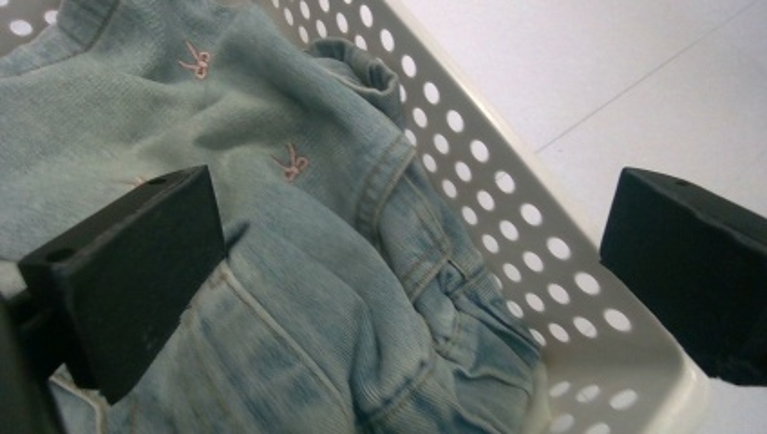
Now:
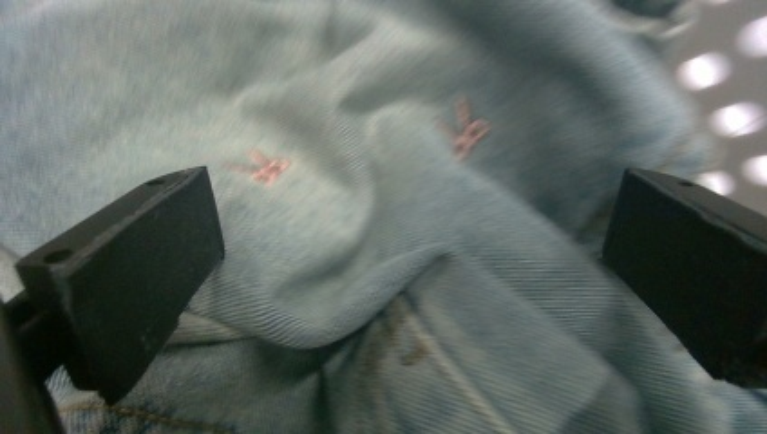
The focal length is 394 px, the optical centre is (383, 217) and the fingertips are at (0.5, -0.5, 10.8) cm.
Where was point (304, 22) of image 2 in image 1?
[186, 97]
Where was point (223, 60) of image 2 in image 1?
[125, 120]
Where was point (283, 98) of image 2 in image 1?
[164, 143]
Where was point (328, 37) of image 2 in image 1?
[201, 106]
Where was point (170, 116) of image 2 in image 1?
[81, 155]
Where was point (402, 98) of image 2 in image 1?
[247, 141]
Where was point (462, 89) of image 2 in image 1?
[289, 136]
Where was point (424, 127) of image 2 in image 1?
[264, 160]
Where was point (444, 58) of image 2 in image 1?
[273, 115]
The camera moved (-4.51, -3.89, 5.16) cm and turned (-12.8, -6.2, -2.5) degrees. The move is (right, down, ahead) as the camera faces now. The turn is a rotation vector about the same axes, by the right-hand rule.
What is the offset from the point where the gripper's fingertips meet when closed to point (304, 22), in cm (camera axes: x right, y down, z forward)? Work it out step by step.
Same point in image 1: (186, 97)
Lens distortion: small
With the camera's turn undone = (186, 97) rotated by (12.8, 6.2, 2.5) degrees = (228, -8)
Parallax in x = 228 - 304 = -76 px
Pixels from centre = 228 - 383 = -155 px
Depth = (focal length * move right - pixels from centre * move ahead) / parallax = (394 * (-4.51) - (-155) * 5.16) / (-76) = (-1776.94 - (-799.8)) / (-76) = -977.14 / (-76) = 12.9 cm
Right of the camera = (x - centre x) * depth / focal length = (304 - 383) * 12.9 / 394 = -2.6 cm
Down from the camera = (y - centre y) * depth / focal length = (22 - 217) * 12.9 / 394 = -6.4 cm
From the fingertips = (right, down, depth) - fingertips = (-2.6, -6.4, 12.9) - (0.5, -0.5, 10.8) = (-3.1, -5.9, 2.1) cm
Is that point where the fingertips would close? no
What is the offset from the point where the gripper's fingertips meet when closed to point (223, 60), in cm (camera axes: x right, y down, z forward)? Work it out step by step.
Same point in image 1: (125, 120)
Lens distortion: small
With the camera's turn undone = (125, 120) rotated by (12.8, 6.2, 2.5) degrees = (170, 18)
Parallax in x = 170 - 223 = -53 px
Pixels from centre = 170 - 383 = -213 px
Depth = (focal length * move right - pixels from centre * move ahead) / parallax = (394 * (-4.51) - (-213) * 5.16) / (-53) = (-1776.94 - (-1099.08)) / (-53) = -677.86 / (-53) = 12.8 cm
Right of the camera = (x - centre x) * depth / focal length = (223 - 383) * 12.8 / 394 = -5.2 cm
Down from the camera = (y - centre y) * depth / focal length = (60 - 217) * 12.8 / 394 = -5.1 cm
From the fingertips = (right, down, depth) - fingertips = (-5.2, -5.1, 12.8) - (0.5, -0.5, 10.8) = (-5.7, -4.6, 2.0) cm
Is that point where the fingertips would close? no
